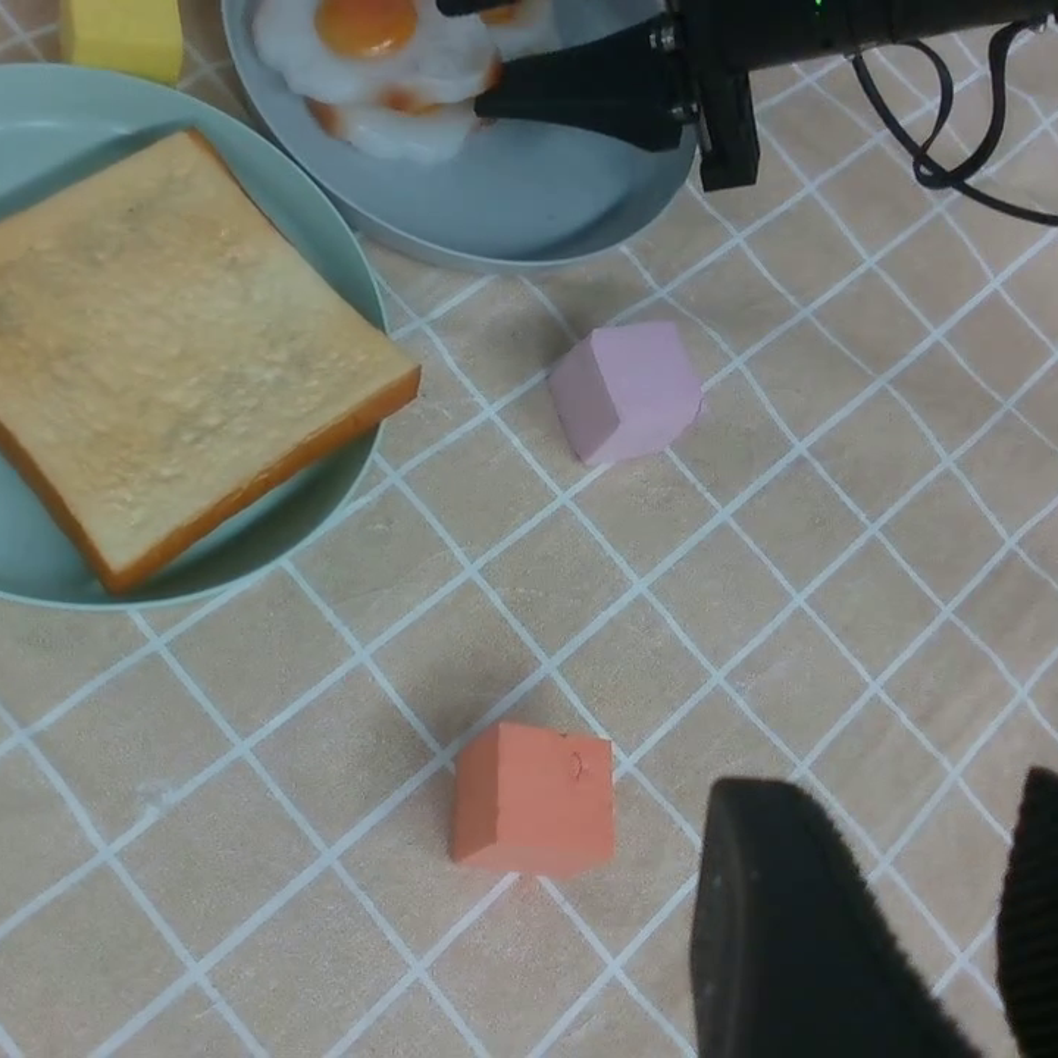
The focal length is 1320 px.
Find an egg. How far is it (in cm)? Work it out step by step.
Pixel: (396, 56)
Opposite edges: (259, 56), (498, 56)
Apparent size = 498 − 259 = 239 px
True size ≈ 8.7 cm
Distance = focal length × true size / apparent size = 1320 × 8.7 / 239 = 48.1 cm
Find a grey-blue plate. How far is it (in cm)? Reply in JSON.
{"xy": [551, 193], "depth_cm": 51.2}
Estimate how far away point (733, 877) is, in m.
0.098
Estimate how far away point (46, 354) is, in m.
0.393
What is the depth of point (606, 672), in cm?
43.5
